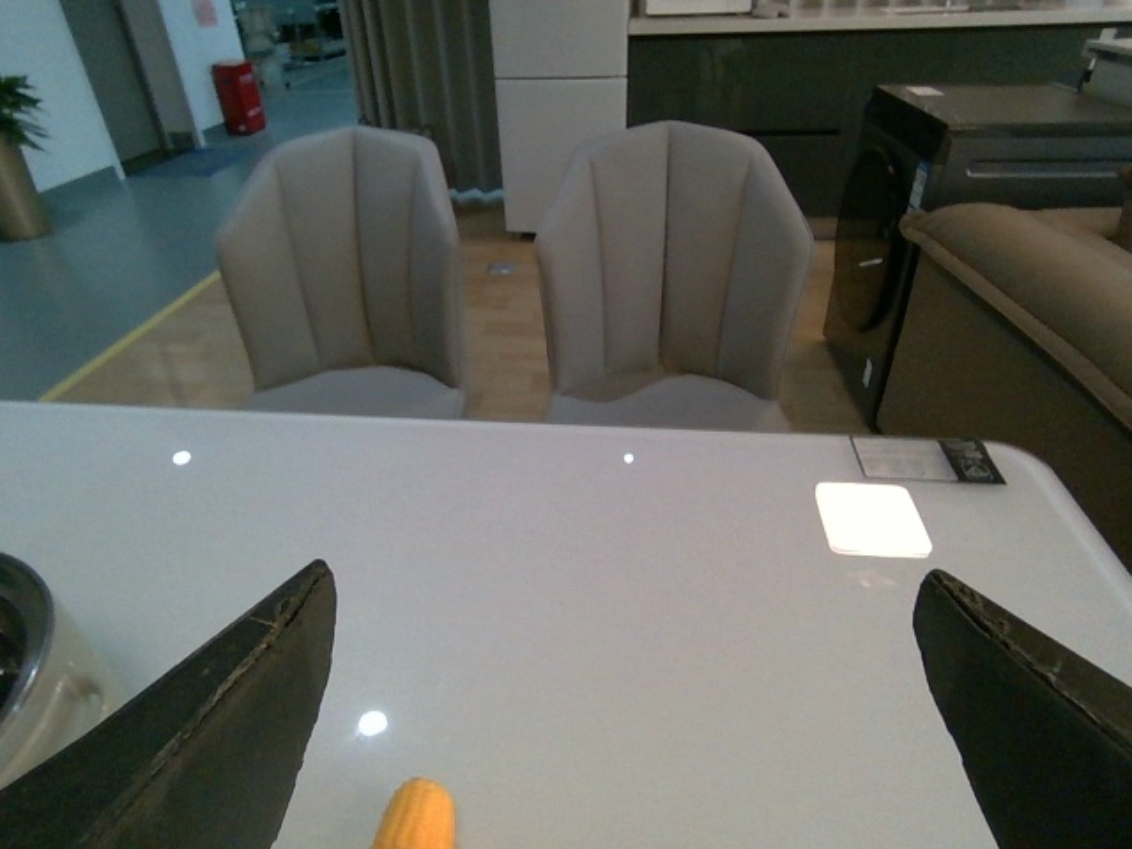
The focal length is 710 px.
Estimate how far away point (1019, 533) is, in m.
0.636
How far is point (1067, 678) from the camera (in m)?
0.076
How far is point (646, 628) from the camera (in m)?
0.550
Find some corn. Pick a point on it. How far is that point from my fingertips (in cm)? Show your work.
Where the fingertips would meet: pixel (621, 591), depth: about 10.0 cm
Corn: pixel (418, 821), depth: about 37.1 cm
Forward = object depth - fingertip depth = 37.1 - 10.0 = 27.1 cm
Right of the fingertips: about -8.7 cm
Down from the fingertips: about 18.4 cm
Distance = sqrt(forward^2 + right^2 + down^2) = sqrt(27.1^2 + (-8.7)^2 + 18.4^2) = 33.9 cm
